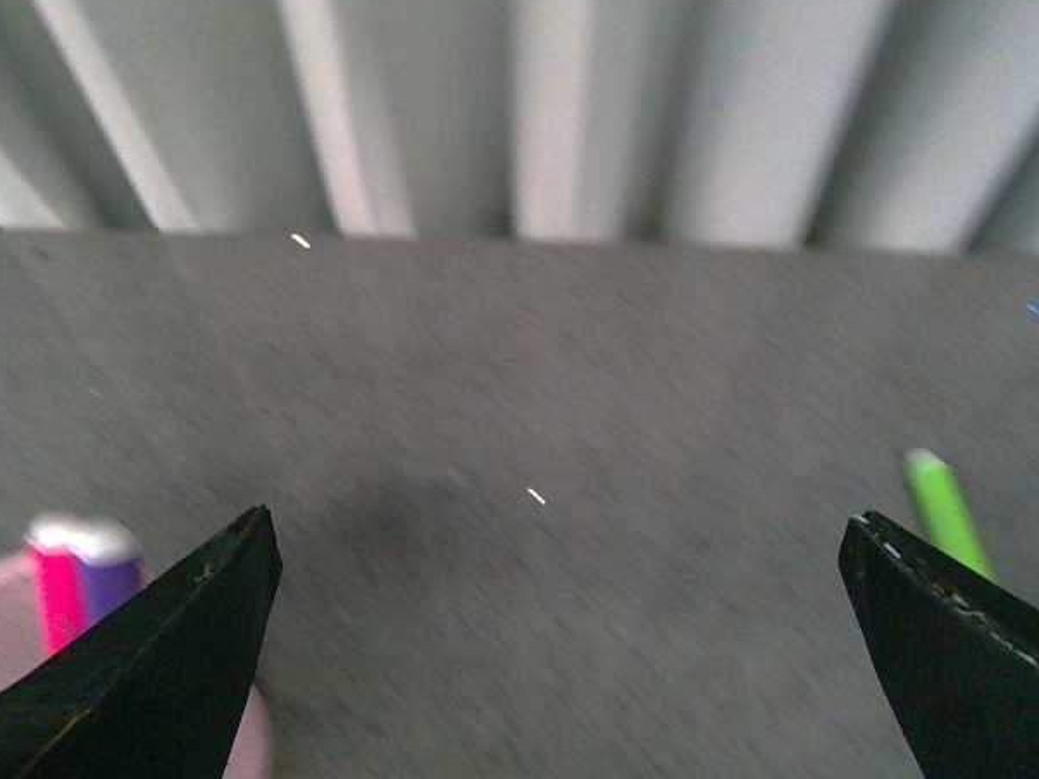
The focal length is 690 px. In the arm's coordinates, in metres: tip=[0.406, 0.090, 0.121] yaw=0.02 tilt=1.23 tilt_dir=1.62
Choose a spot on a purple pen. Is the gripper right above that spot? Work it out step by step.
Purple pen: pixel (104, 547)
Spot straight below the gripper: below the picture
Error right in the picture: about -0.121 m
Error up in the picture: about 0.036 m
Picture right, in the arm's axes = (cos(yaw), sin(yaw)) = (cos(0.02), sin(0.02)) = (1.000, 0.020)
Picture up, in the arm's axes = (-sin(yaw), cos(yaw)) = (-0.020, 1.000)
Move = error right * picture right + error up * picture up = -0.121 * (1.000, 0.020) + 0.036 * (-0.020, 1.000) = (-0.122, 0.034) m
New position = tip + move = (0.406, 0.090) + (-0.122, 0.034) = (0.284, 0.124) m
Distance to move = sqrt((-0.122)^2 + 0.034^2) = 0.127 m
Lined up (within 0.02 m)? 0.127 >= 0.02, so no
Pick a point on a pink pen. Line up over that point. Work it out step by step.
Pink pen: pixel (62, 619)
Spot straight below the gripper: below the picture
Error right in the picture: about -0.135 m
Error up in the picture: about 0.022 m
Picture right, in the arm's axes = (cos(yaw), sin(yaw)) = (cos(0.02), sin(0.02)) = (1.000, 0.020)
Picture up, in the arm's axes = (-sin(yaw), cos(yaw)) = (-0.020, 1.000)
Move = error right * picture right + error up * picture up = -0.135 * (1.000, 0.020) + 0.022 * (-0.020, 1.000) = (-0.135, 0.019) m
New position = tip + move = (0.406, 0.090) + (-0.135, 0.019) = (0.271, 0.109) m
Distance to move = sqrt((-0.135)^2 + 0.019^2) = 0.136 m
Lined up already (within 0.02 m)? 0.136 >= 0.02, so no
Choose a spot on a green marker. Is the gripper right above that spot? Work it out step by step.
Green marker: pixel (939, 498)
Spot straight below the gripper: below the picture
Error right in the picture: about 0.185 m
Error up in the picture: about 0.113 m
Picture right, in the arm's axes = (cos(yaw), sin(yaw)) = (cos(0.02), sin(0.02)) = (1.000, 0.020)
Picture up, in the arm's axes = (-sin(yaw), cos(yaw)) = (-0.020, 1.000)
Move = error right * picture right + error up * picture up = 0.185 * (1.000, 0.020) + 0.113 * (-0.020, 1.000) = (0.183, 0.117) m
New position = tip + move = (0.406, 0.090) + (0.183, 0.117) = (0.589, 0.207) m
Distance to move = sqrt(0.183^2 + 0.117^2) = 0.217 m
Lined up (within 0.02 m)? 0.217 >= 0.02, so no
